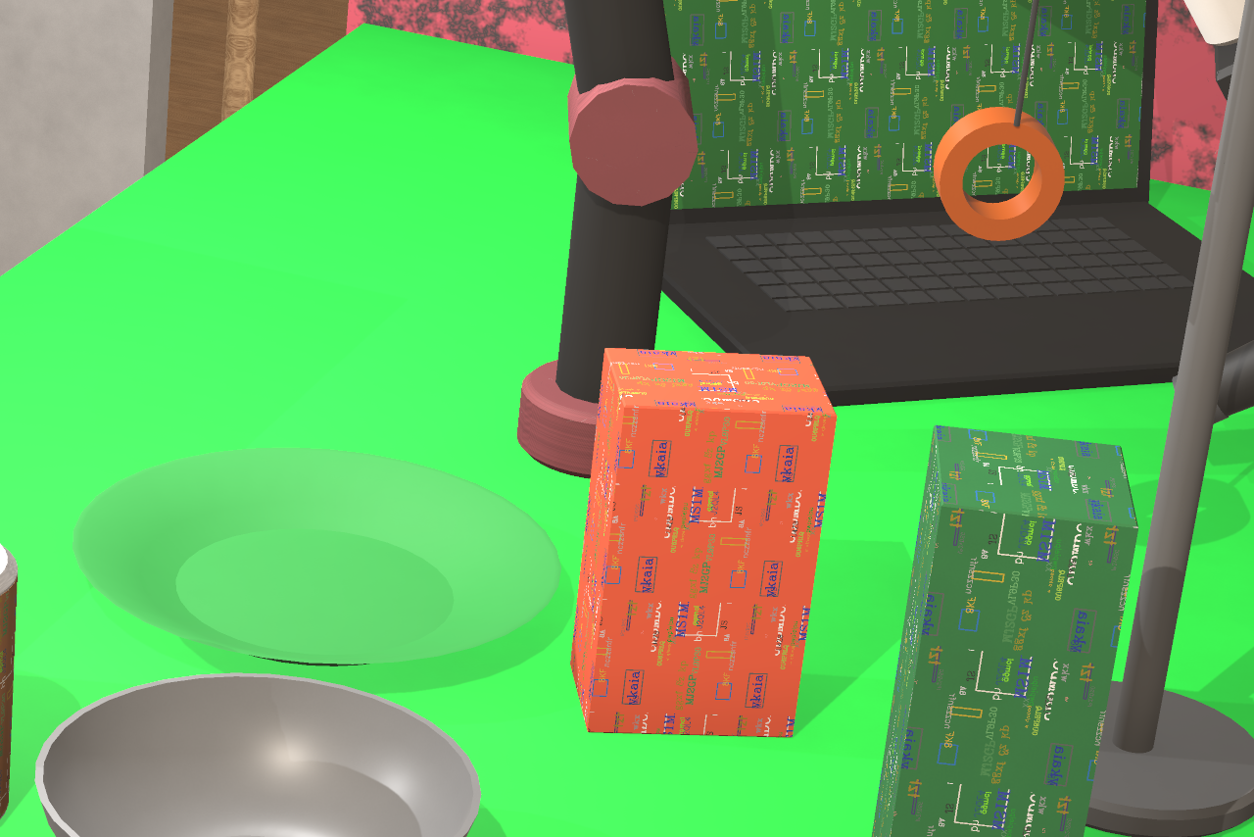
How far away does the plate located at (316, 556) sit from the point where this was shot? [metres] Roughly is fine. 1.6 m
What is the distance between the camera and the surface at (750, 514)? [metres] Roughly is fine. 1.5 m
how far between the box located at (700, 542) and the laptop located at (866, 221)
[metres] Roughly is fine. 0.6 m
